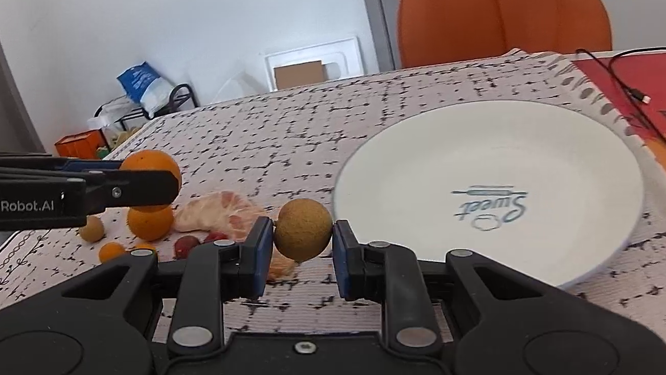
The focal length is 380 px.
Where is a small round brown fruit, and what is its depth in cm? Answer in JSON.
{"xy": [304, 221], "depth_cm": 12.8}
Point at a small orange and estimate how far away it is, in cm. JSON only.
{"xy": [151, 225], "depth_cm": 30.2}
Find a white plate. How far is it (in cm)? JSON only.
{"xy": [534, 186], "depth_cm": 23.4}
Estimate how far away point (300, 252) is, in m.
0.126
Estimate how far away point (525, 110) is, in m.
0.274
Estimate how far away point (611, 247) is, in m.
0.134
